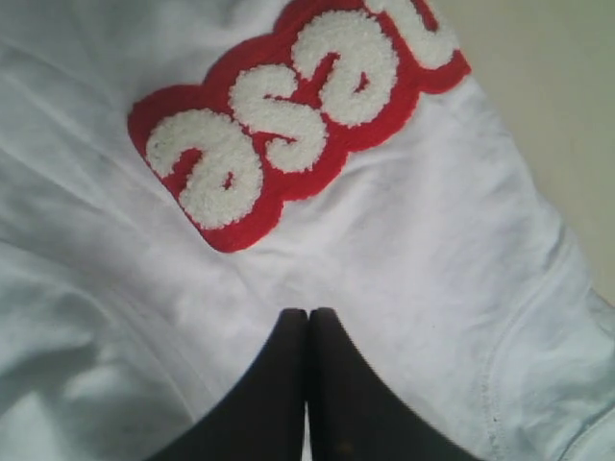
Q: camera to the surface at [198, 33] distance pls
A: Around 22.3 centimeters.
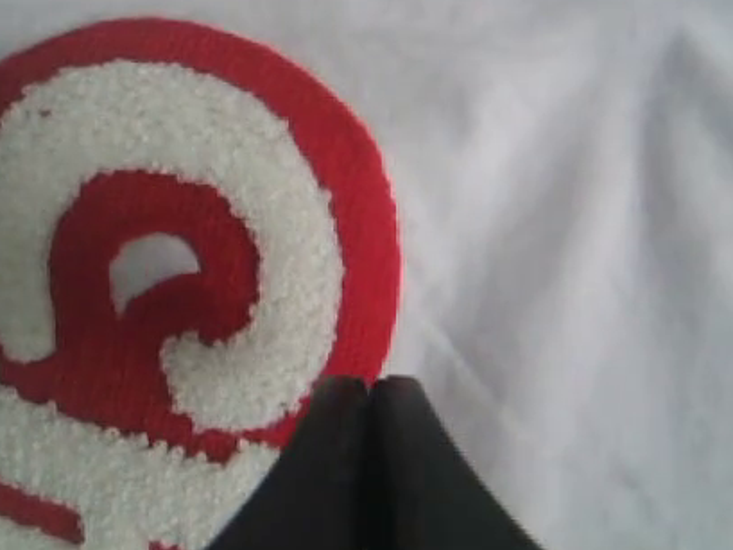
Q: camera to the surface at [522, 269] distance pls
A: Around 14.8 centimeters.
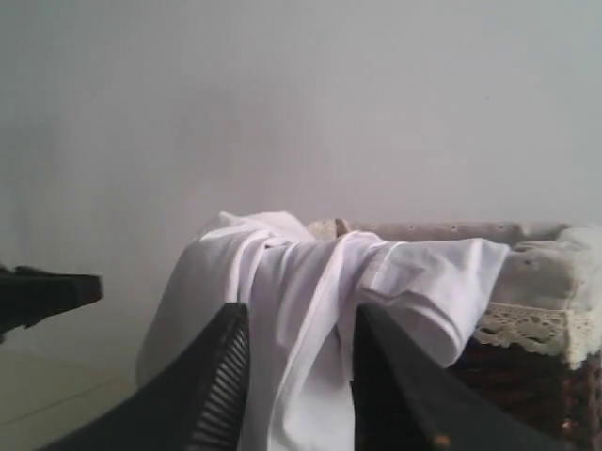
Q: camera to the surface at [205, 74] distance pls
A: Around 83.9 centimeters.
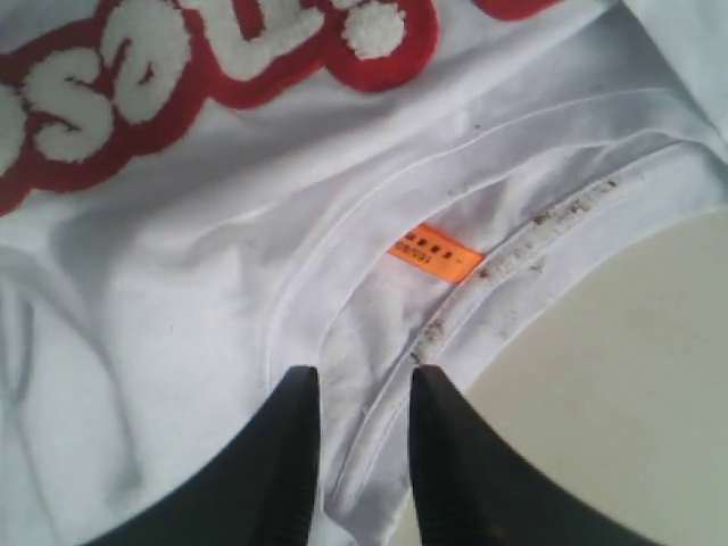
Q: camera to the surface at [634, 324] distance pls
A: Around 18.4 centimeters.
